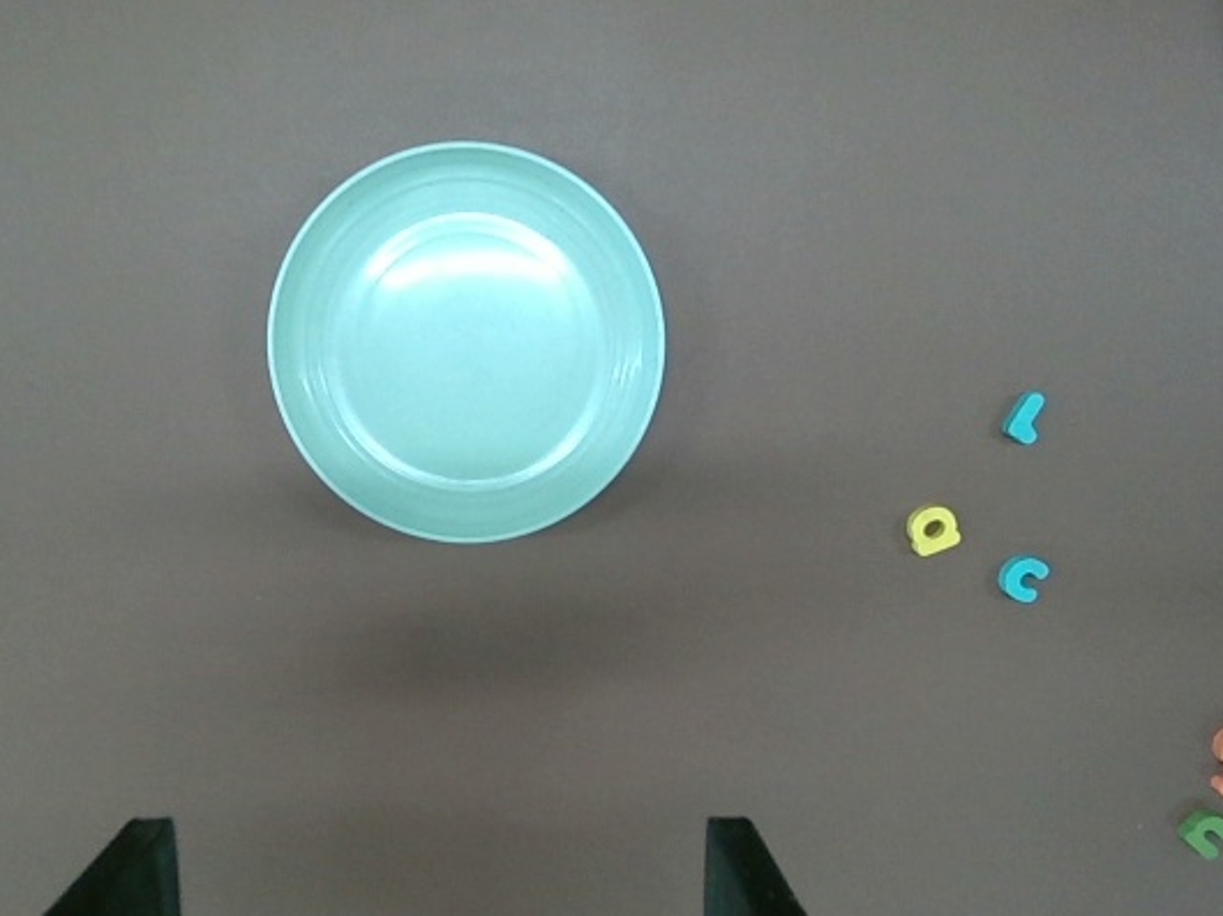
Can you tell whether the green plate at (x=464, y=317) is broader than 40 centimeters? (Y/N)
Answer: N
